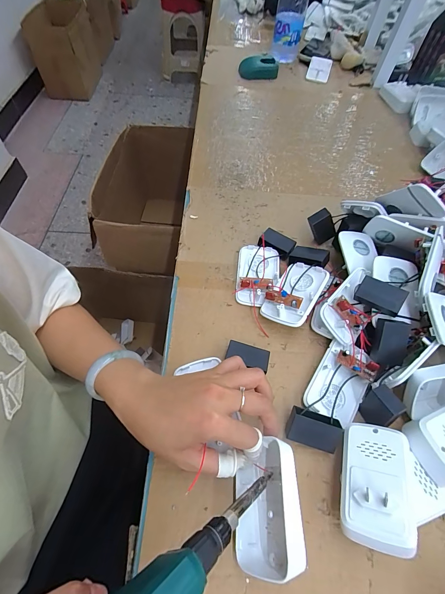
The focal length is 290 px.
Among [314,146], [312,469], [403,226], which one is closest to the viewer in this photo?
[312,469]

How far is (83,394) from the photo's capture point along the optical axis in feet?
1.175

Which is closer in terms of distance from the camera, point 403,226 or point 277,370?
point 277,370

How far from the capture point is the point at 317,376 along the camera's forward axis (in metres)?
0.324

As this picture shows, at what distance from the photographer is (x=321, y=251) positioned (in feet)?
1.286

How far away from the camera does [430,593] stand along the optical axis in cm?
24.5

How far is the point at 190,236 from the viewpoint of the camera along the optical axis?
432 millimetres

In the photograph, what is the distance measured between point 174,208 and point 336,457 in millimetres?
1361

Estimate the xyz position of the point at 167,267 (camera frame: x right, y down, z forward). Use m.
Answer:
(-0.198, -0.107, 1.034)

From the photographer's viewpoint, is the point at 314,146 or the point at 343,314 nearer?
the point at 343,314

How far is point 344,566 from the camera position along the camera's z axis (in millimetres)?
250

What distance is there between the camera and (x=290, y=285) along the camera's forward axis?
0.373 m

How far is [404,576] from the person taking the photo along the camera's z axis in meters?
0.250

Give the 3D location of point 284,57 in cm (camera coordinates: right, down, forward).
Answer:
(17.1, -65.6, 78.0)

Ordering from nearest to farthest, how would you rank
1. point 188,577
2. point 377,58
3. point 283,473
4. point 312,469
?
point 188,577
point 283,473
point 312,469
point 377,58

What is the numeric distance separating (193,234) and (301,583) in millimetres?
405

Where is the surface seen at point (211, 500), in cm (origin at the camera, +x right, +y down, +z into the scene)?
(-1.0, 18.9, 26.6)

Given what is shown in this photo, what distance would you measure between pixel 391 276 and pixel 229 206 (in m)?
0.263

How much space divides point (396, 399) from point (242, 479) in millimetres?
168

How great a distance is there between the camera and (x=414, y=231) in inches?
14.44

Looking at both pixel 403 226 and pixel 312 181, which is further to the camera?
pixel 312 181

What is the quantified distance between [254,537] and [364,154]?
25.80 inches

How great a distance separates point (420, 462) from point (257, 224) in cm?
35.4
